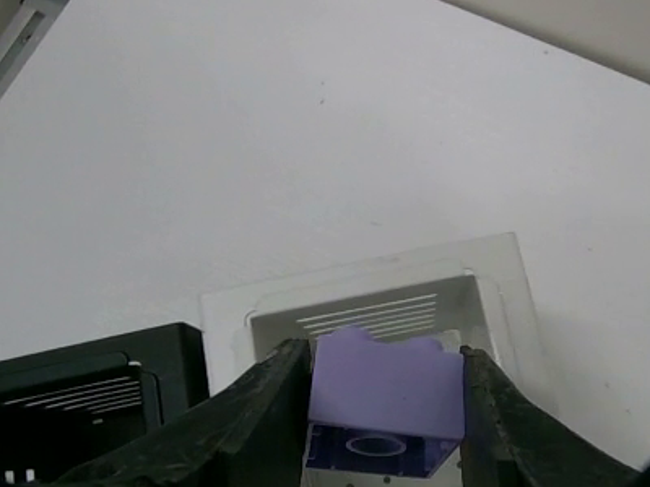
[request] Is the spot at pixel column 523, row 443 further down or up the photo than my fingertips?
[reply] down
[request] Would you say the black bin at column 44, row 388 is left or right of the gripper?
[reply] left
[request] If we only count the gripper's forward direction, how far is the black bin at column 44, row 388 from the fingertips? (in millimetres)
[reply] 24 mm
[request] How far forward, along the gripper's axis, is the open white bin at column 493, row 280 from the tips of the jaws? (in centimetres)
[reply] 5.4 cm
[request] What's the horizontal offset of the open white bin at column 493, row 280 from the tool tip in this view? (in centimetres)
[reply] right 3.3 cm
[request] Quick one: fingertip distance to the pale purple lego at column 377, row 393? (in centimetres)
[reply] 2.4 cm
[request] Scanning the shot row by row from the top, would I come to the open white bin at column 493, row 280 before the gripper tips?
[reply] yes
